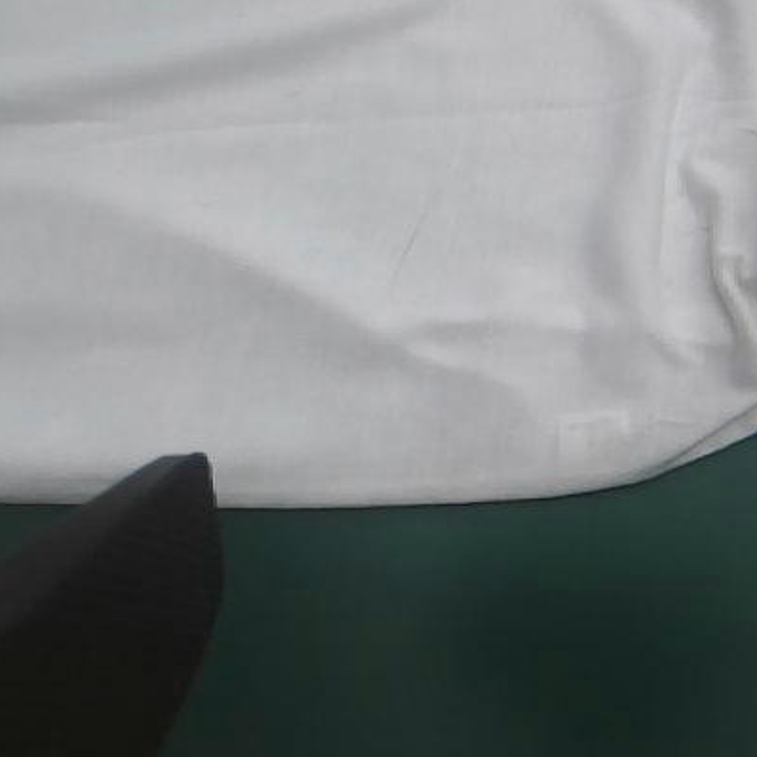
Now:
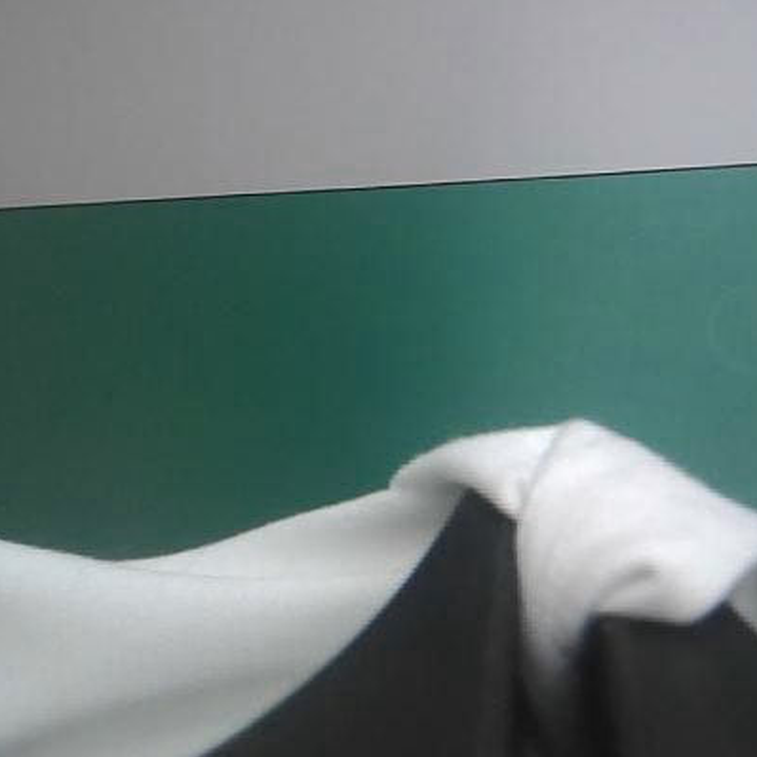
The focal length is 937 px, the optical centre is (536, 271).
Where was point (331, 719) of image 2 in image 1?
on the gripper
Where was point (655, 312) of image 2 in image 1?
out of view
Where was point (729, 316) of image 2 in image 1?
out of view
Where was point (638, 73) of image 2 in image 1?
out of view
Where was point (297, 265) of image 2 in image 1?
out of view
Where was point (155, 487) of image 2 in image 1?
out of view
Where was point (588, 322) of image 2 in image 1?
out of view
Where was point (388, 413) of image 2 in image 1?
out of view
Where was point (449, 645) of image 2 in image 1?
on the gripper
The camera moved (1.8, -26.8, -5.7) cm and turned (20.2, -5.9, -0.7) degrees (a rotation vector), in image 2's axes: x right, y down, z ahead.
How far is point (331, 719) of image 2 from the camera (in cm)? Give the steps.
Match in image 1: it moves with the camera, so can't triangulate
Estimated depth: about 6.5 cm
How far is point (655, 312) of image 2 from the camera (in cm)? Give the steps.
Match in image 1: out of view, so can't triangulate
Estimated depth: about 56.6 cm
